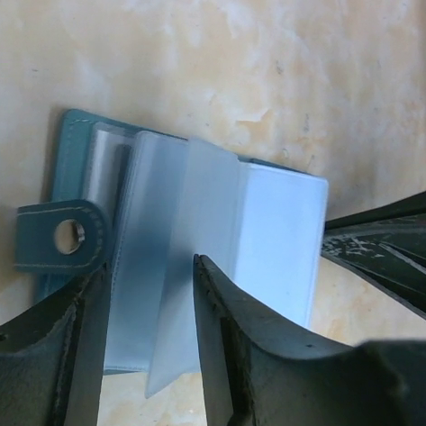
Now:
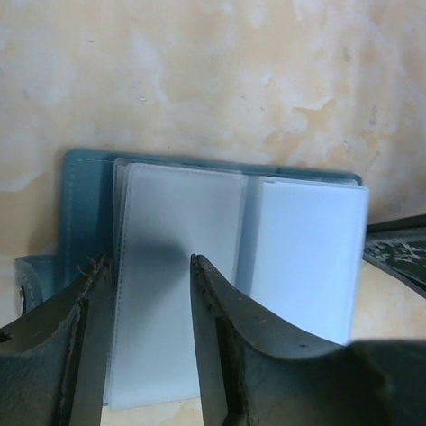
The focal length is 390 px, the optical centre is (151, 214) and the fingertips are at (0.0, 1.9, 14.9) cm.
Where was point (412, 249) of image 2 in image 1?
[361, 242]
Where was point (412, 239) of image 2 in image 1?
[359, 233]
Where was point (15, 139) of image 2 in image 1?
out of view
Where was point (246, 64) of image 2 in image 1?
[189, 83]
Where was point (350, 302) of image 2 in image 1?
[311, 292]
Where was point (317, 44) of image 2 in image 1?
[252, 60]
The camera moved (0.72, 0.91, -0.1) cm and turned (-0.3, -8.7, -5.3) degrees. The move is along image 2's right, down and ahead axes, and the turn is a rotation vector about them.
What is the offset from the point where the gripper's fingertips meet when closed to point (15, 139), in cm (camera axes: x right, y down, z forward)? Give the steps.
In image 1: out of view, so can't triangulate
Depth by eye: about 13.9 cm
Right of the camera = (x - centre x) * depth / focal length = (15 - 151) * 13.9 / 390 = -4.8 cm
Down from the camera = (y - centre y) * depth / focal length = (139 - 214) * 13.9 / 390 = -2.7 cm
Offset = (right, down, depth) - fingertips = (-4.8, -2.7, 13.9) - (0.0, 1.9, 14.9) = (-4.8, -4.6, -1.0) cm
Between the fingers? no
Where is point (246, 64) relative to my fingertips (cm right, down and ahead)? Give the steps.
In image 1: (189, 83)
Lens distortion: small
Without the rotation = (189, 83) rotated by (0.3, 8.7, 5.3) degrees = (263, 84)
Parallax in y = 84 - 64 = 20 px
Pixels from centre = 84 - 214 = -130 px
Depth = (focal length * move down - pixels from centre * move ahead) / parallax = (390 * 0.91 - (-130) * (-0.1)) / 20 = (354.9 - 13) / 20 = 341.9 / 20 = 17.1 cm
Right of the camera = (x - centre x) * depth / focal length = (246 - 151) * 17.1 / 390 = 4.2 cm
Down from the camera = (y - centre y) * depth / focal length = (64 - 214) * 17.1 / 390 = -6.6 cm
Offset = (right, down, depth) - fingertips = (4.2, -6.6, 17.1) - (0.0, 1.9, 14.9) = (4.2, -8.5, 2.2) cm
Between the fingers? no
